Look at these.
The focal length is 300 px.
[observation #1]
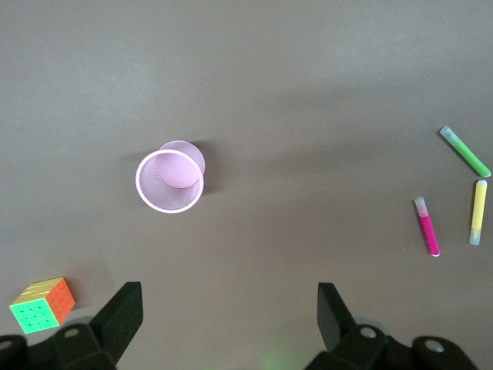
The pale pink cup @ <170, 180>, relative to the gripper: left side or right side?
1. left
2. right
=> 1
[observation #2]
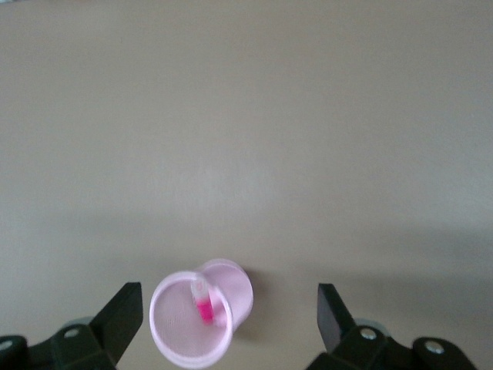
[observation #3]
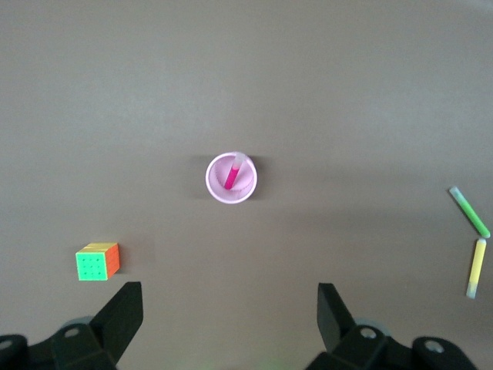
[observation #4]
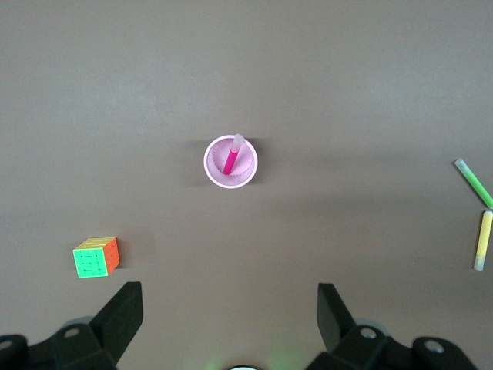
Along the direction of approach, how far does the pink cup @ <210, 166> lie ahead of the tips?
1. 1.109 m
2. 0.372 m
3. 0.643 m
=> 2
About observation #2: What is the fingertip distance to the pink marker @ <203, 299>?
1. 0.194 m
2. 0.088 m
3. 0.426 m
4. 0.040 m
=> 1
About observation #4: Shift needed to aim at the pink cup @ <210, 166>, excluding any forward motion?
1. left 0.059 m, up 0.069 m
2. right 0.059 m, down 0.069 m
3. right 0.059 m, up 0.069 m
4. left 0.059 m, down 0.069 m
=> 1
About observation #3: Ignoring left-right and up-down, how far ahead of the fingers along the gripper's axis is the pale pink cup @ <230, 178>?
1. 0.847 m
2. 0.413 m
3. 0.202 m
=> 2
